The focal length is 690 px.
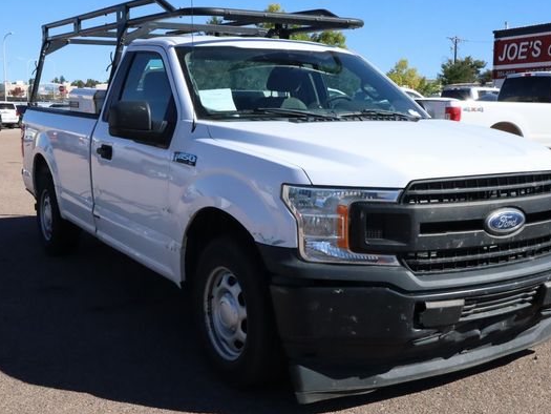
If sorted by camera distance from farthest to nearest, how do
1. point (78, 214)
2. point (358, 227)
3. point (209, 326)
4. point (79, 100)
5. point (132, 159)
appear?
point (79, 100), point (78, 214), point (132, 159), point (209, 326), point (358, 227)

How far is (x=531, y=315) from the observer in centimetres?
375

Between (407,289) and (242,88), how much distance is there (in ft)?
6.40

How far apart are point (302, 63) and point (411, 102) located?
876 millimetres

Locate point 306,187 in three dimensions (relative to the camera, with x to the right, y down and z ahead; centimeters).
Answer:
(15, -9, 329)

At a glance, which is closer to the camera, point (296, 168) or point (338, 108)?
point (296, 168)

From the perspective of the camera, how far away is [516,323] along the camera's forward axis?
370 centimetres

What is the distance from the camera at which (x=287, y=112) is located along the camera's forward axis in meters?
4.41

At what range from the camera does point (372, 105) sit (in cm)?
480

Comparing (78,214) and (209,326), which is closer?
(209,326)

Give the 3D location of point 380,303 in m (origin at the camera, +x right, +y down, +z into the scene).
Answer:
(0.49, 0.45, 3.24)

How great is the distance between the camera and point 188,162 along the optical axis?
13.5 ft

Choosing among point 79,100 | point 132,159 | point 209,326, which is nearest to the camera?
point 209,326

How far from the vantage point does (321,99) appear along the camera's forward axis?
188 inches

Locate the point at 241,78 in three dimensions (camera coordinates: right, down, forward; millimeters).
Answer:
(-225, -862, 4614)

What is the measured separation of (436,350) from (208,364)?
1.41 meters

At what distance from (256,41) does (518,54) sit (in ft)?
84.5

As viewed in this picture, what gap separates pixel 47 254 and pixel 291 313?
4.57 metres

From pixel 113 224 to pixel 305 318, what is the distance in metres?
2.47

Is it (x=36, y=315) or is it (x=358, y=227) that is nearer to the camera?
(x=358, y=227)

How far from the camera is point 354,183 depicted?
3.27 meters

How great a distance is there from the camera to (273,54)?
195 inches

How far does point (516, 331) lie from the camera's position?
149 inches
